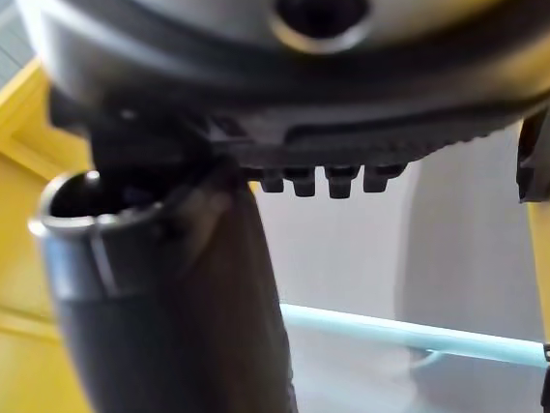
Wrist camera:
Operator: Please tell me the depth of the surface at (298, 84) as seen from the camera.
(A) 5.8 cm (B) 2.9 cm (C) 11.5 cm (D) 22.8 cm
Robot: (A)
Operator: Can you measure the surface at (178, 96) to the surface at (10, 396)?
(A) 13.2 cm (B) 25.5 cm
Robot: (A)
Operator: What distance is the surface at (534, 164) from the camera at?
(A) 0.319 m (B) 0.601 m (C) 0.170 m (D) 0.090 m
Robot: (D)
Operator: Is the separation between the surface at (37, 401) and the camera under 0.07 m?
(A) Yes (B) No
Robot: (B)
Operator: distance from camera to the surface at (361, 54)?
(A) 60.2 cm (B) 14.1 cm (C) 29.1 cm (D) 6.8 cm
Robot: (D)
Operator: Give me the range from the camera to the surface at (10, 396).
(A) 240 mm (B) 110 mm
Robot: (B)
